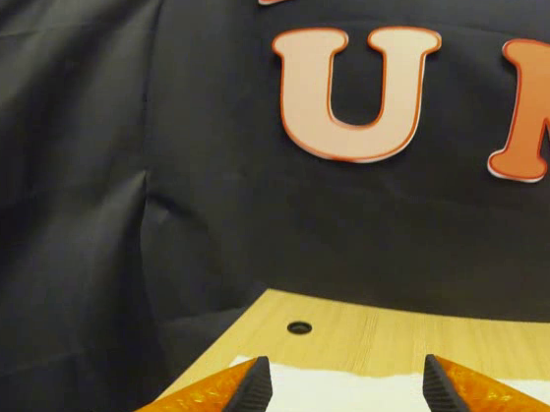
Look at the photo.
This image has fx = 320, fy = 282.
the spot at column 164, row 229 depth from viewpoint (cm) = 80.0
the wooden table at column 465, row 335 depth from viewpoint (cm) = 60.3
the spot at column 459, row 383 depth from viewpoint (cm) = 9.1
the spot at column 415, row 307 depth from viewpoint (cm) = 72.4
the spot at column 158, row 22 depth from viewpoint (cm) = 70.0
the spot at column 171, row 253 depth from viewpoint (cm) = 81.2
